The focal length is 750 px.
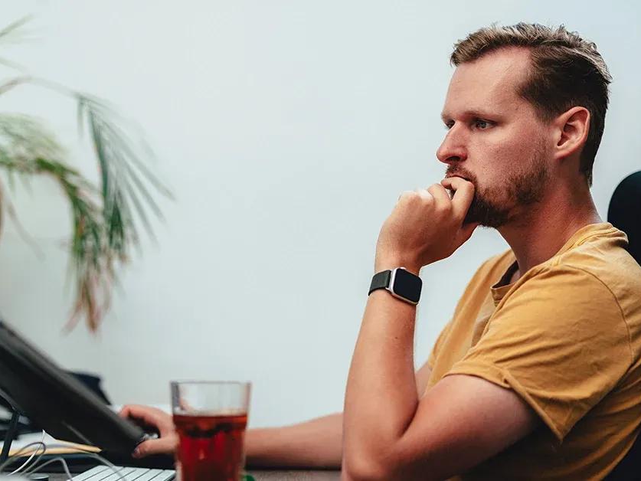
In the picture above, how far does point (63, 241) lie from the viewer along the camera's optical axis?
6.48 ft

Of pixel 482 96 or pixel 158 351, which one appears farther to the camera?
pixel 158 351

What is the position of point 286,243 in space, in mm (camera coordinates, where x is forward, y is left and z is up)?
(1981, 91, -7)

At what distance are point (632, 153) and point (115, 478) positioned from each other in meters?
1.55

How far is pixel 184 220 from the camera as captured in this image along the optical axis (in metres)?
1.98

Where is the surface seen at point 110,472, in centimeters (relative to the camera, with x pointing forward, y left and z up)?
(99, 28, -31)

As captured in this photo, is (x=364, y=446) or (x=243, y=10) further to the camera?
(x=243, y=10)

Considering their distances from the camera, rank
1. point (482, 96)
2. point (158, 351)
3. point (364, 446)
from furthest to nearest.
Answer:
point (158, 351) → point (482, 96) → point (364, 446)

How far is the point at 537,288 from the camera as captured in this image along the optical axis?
3.29 feet

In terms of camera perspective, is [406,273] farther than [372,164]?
No

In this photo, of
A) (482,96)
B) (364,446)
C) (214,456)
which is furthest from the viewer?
(482,96)

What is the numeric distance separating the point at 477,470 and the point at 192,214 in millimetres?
1183

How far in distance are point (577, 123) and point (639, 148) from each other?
858mm

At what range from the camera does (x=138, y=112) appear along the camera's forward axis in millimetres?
1998

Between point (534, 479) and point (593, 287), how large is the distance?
26cm

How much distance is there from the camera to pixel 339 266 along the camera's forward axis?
6.48ft

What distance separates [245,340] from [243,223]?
308 mm

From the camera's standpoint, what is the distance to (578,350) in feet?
3.12

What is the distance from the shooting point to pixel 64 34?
201 centimetres

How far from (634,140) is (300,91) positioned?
2.83ft

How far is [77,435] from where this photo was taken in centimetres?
72

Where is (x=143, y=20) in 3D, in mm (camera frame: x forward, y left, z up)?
(2014, 479, 596)

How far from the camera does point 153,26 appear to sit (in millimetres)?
2015
